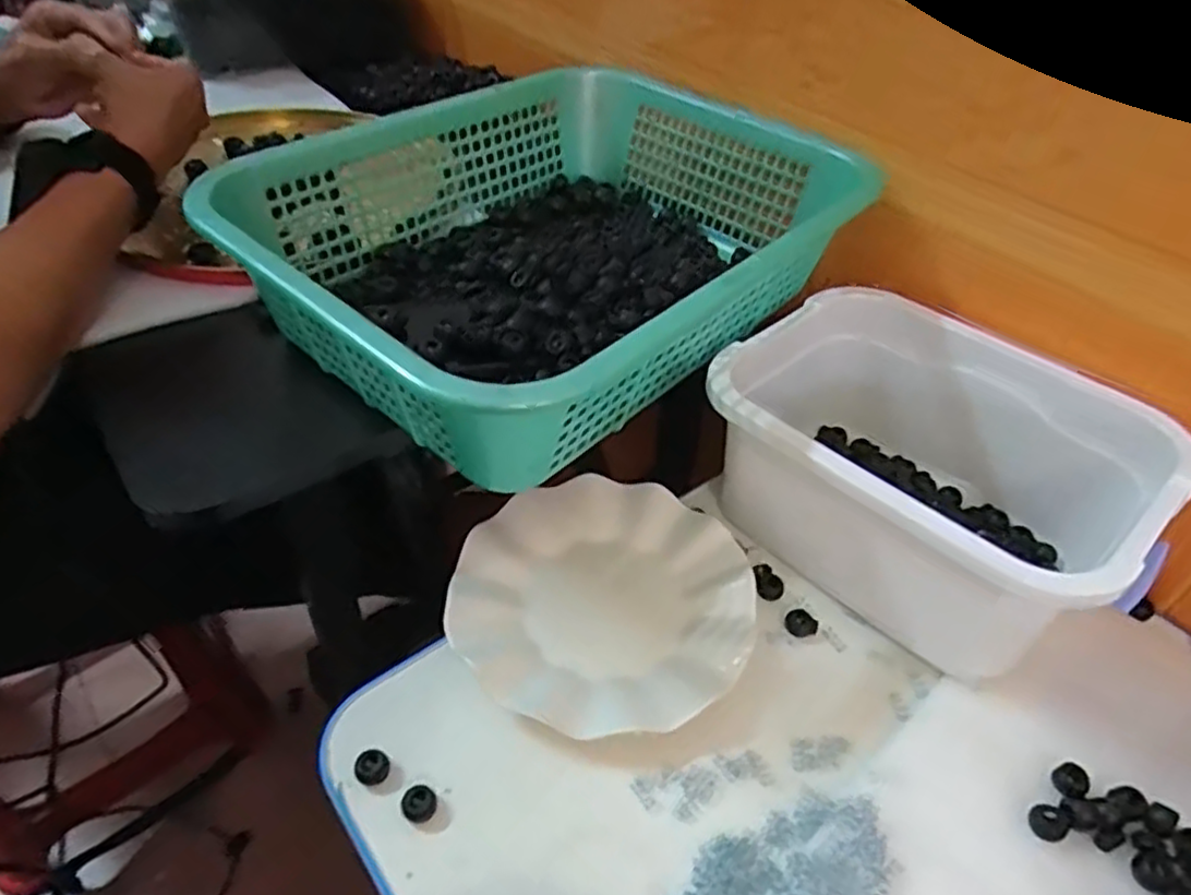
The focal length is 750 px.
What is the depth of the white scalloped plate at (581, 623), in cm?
47.4
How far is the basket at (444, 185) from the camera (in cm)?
51.3
